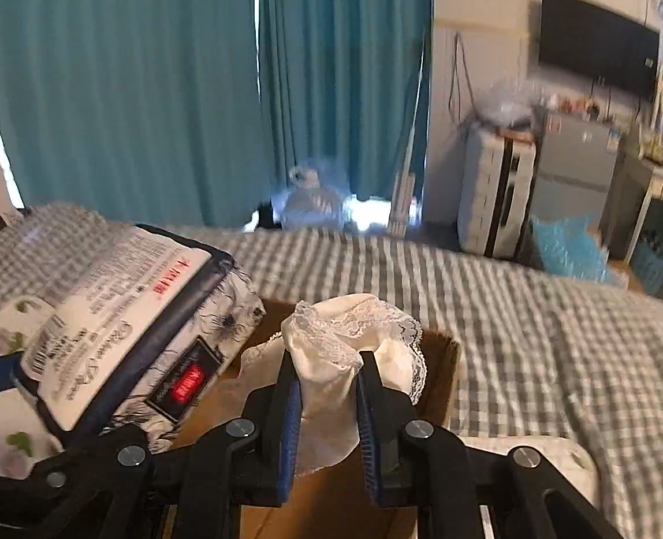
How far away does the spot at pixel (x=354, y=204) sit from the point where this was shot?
about 2.02 meters
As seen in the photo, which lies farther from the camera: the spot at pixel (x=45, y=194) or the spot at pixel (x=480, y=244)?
the spot at pixel (x=480, y=244)
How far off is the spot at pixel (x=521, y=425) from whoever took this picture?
about 0.25 meters
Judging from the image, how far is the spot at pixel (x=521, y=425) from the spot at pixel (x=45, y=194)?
about 1.13 meters
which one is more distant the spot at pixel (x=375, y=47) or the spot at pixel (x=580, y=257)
the spot at pixel (x=375, y=47)
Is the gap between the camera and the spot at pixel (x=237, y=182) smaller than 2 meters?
yep
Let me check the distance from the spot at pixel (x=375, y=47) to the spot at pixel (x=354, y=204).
about 0.90 meters
